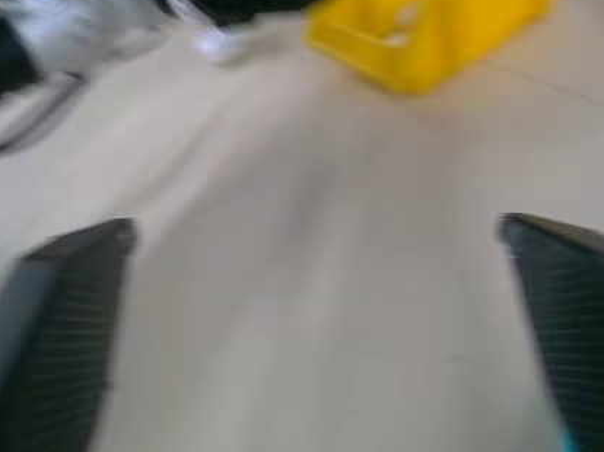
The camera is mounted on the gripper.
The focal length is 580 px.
Query: Tell which is farther away: pixel (x=6, y=80) or pixel (x=505, y=88).
Result: Pixel (x=505, y=88)
Query: Which is the more distant of pixel (x=318, y=436) and pixel (x=364, y=79)?
Result: Pixel (x=364, y=79)
Query: Estimate depth: pixel (x=263, y=94).
Result: 483mm
Query: Work out how far pixel (x=559, y=266) is from the camera's viewpoint.
Result: 85mm
Query: So is pixel (x=28, y=314) further from the camera than 90mm, would you say? Return a boolean.
Result: False
Query: how far pixel (x=6, y=80) from pixel (x=505, y=88)
Result: 332mm
